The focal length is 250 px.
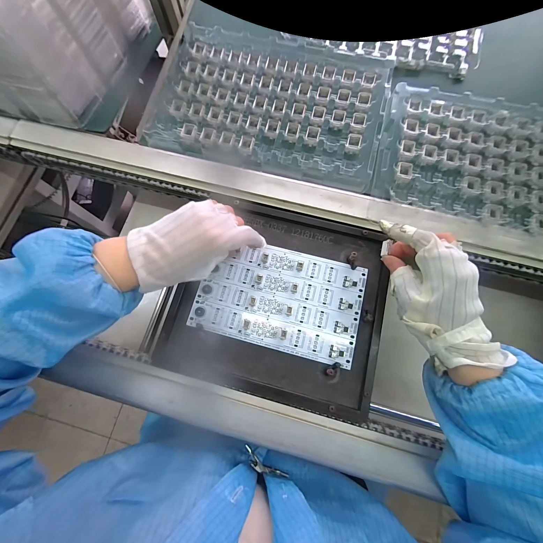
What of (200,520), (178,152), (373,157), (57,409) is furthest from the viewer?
(57,409)

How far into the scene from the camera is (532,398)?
0.673 feet

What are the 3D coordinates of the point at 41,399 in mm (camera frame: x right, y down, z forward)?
(-874, 484, 965)

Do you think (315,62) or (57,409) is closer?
(315,62)

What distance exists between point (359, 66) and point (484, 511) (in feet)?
1.826

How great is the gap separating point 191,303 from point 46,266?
0.521 feet

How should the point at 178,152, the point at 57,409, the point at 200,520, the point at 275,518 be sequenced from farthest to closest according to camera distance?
the point at 57,409
the point at 178,152
the point at 275,518
the point at 200,520

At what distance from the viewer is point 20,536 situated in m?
0.156

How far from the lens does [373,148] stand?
1.149ft

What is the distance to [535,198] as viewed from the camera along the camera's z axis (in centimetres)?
33.1

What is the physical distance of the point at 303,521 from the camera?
21.9 cm

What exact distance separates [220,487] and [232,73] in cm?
53.4

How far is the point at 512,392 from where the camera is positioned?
0.692 ft

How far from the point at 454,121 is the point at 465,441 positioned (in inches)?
15.38

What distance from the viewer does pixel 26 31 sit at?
0.305 metres

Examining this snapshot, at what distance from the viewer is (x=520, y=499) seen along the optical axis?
0.214 metres

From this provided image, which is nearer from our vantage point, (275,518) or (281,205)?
(275,518)

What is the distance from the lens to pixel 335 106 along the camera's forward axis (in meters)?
0.376

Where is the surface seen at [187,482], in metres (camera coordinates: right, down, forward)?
(-0.079, 0.198, 0.238)

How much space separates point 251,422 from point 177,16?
62.4 centimetres

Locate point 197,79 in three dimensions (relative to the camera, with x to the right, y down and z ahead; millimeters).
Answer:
(-115, -300, 396)

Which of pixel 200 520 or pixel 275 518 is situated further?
pixel 275 518

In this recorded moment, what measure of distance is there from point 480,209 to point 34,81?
23.96 inches
